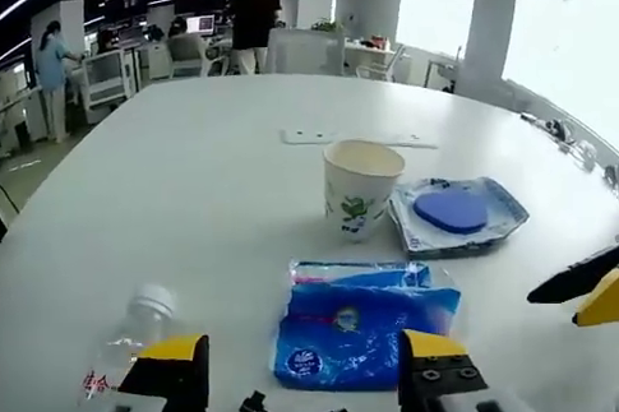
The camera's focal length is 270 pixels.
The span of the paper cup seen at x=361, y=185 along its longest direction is 9 cm.
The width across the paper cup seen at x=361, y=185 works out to 6 cm.
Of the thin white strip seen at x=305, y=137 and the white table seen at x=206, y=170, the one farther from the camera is the thin white strip.
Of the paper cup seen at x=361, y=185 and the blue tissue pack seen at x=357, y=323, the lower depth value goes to the blue tissue pack.
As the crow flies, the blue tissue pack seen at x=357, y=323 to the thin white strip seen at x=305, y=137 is 33 cm.
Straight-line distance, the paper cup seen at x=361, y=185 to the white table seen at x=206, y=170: 23 cm.
